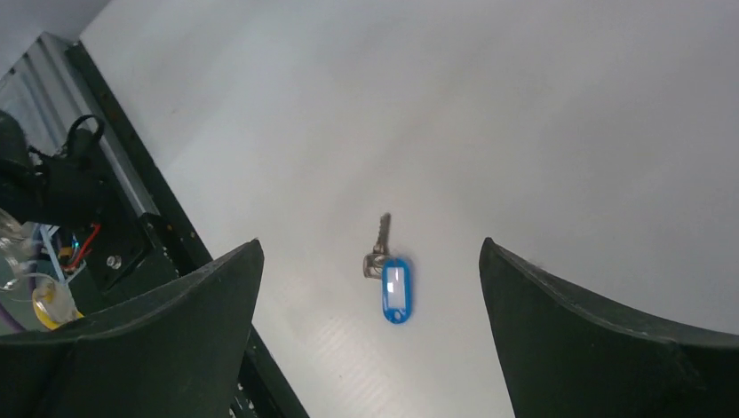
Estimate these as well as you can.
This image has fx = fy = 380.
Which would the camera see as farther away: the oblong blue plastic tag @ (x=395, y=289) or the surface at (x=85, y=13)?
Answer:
the surface at (x=85, y=13)
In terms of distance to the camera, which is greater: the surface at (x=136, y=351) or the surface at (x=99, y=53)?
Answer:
the surface at (x=99, y=53)
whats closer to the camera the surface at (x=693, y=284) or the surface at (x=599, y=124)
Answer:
the surface at (x=693, y=284)
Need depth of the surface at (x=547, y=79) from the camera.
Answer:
0.291 m
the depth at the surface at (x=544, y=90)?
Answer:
0.289 m
